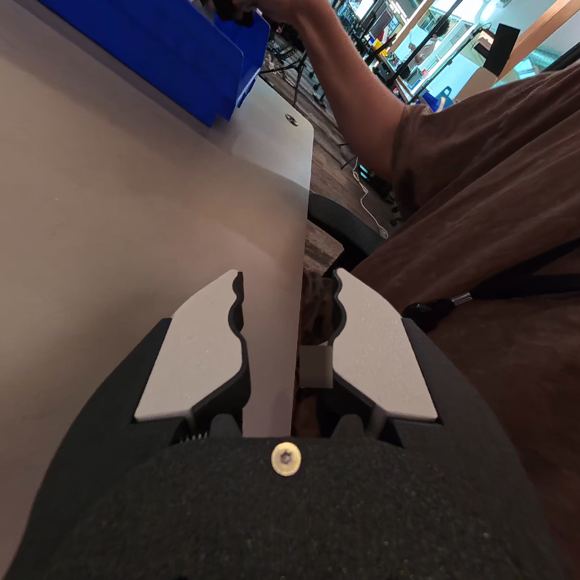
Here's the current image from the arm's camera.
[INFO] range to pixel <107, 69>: 11 in.
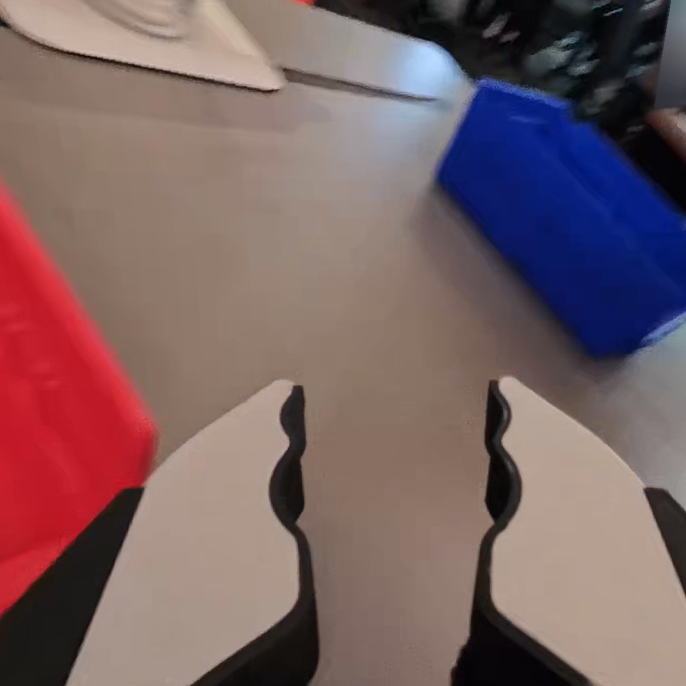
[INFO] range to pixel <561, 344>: 20 in.
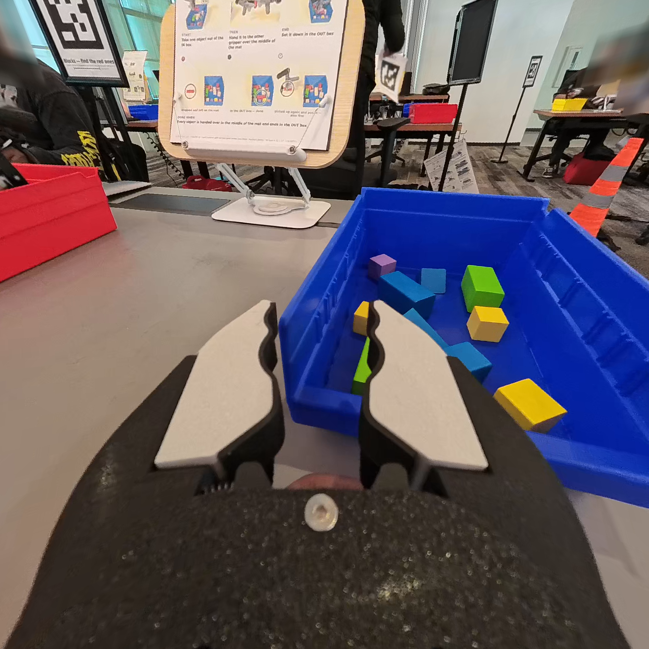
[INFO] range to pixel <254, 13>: 16 in.
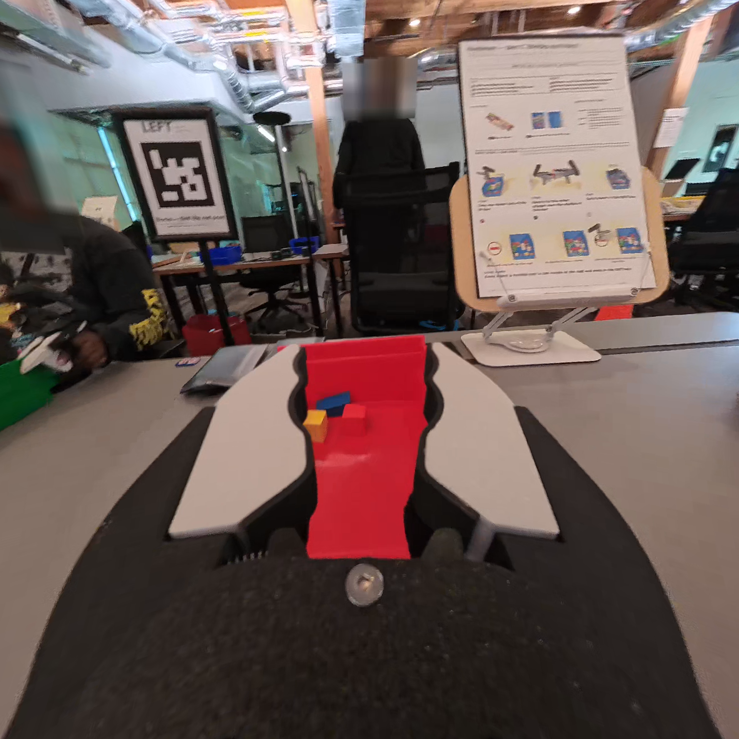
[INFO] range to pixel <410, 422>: 17 in.
